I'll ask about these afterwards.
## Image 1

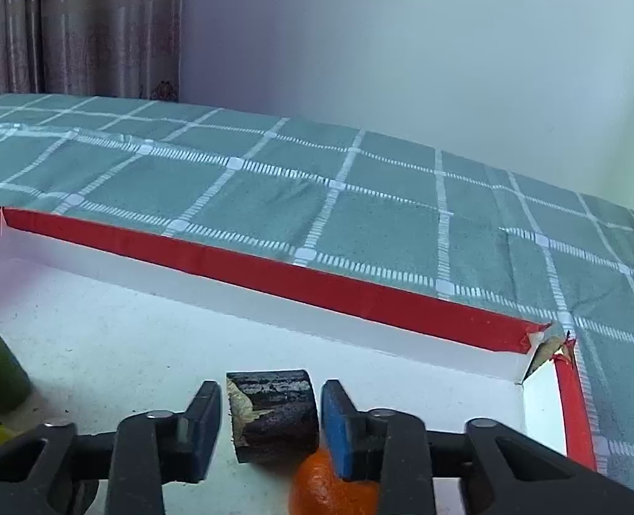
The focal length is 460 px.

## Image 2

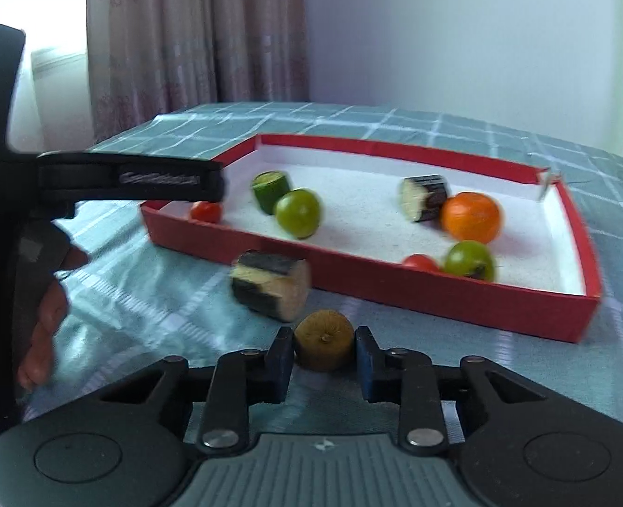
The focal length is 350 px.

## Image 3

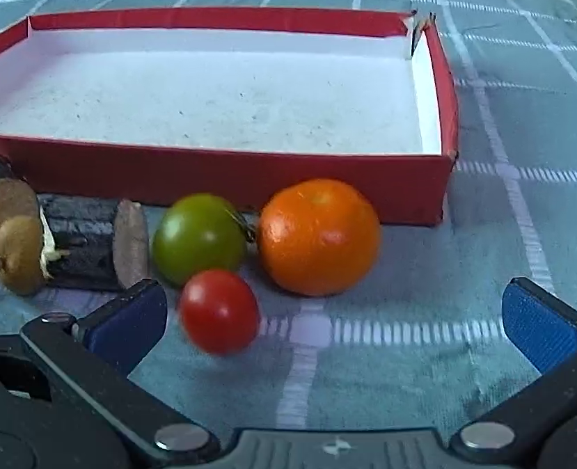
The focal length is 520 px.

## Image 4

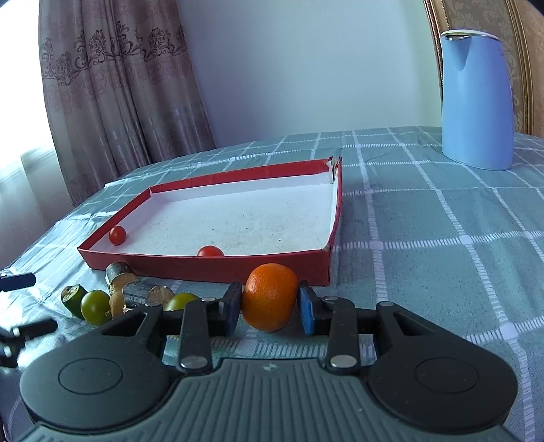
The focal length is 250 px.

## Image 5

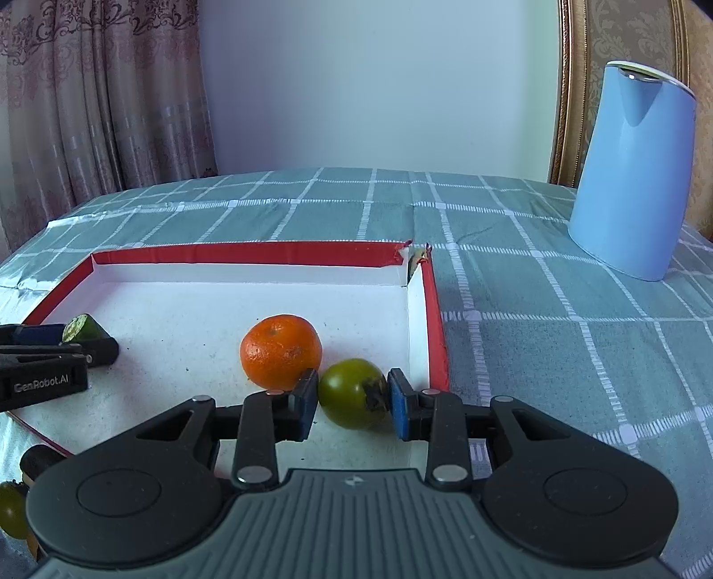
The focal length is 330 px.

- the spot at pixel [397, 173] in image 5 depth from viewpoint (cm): 51.8
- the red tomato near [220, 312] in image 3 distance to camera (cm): 15.8
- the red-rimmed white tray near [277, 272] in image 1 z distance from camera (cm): 22.2
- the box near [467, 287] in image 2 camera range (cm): 16.3
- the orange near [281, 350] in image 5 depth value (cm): 16.6
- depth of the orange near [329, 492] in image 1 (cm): 13.0
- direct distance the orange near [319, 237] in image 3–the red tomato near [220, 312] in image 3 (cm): 4.2
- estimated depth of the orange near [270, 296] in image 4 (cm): 12.5
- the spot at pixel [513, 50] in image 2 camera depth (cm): 80.2
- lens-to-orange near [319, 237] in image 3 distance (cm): 17.4
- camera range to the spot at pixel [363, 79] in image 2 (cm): 119.2
